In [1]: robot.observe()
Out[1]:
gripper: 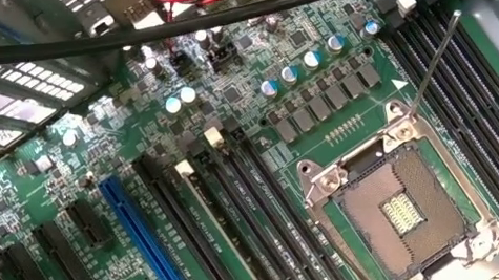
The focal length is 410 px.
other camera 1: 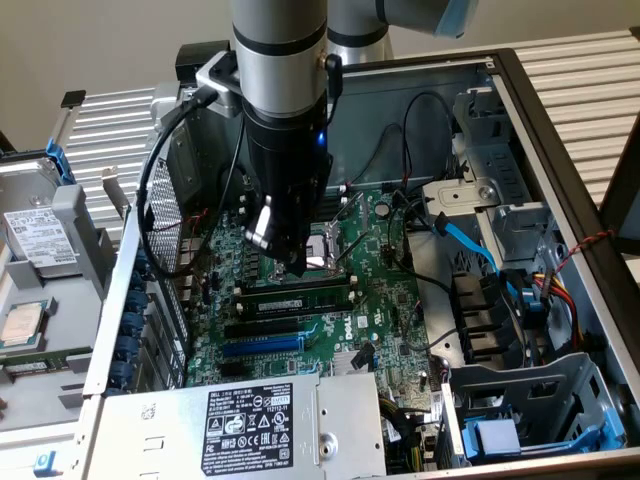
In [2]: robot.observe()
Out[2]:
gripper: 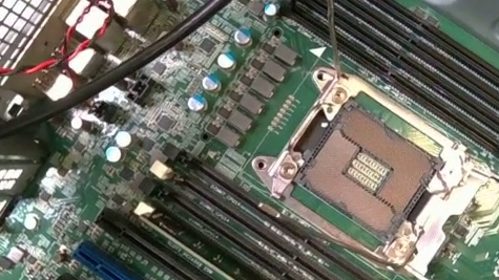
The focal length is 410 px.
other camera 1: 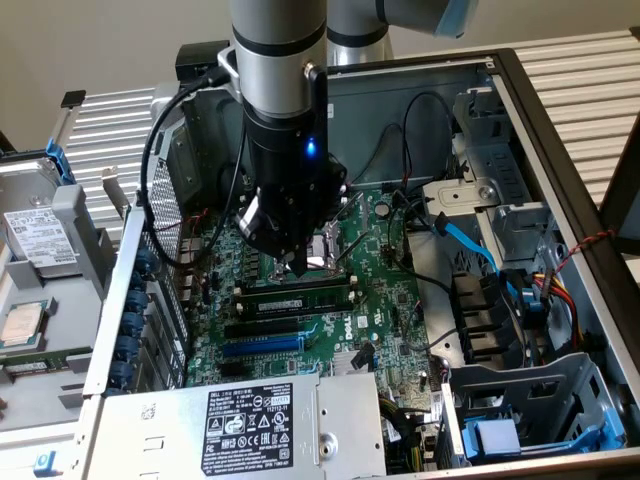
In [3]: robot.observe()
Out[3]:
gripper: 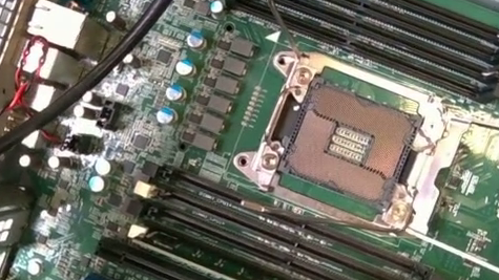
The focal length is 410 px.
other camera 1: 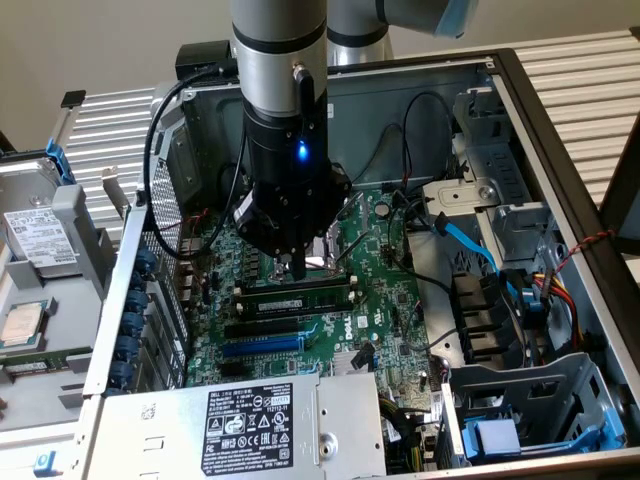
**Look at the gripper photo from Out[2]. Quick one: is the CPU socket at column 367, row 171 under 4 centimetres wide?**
No

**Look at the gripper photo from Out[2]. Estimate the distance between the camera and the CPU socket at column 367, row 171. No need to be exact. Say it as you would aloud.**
Twenty-one centimetres

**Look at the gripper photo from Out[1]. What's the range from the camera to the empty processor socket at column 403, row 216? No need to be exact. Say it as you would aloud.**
Twenty-one centimetres

